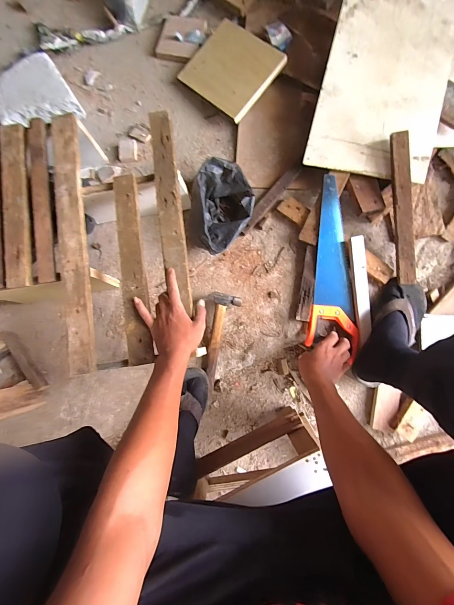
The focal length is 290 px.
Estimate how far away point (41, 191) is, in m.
0.600
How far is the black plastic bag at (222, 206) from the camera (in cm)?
69.9
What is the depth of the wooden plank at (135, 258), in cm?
56.6
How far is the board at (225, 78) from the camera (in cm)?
76.2
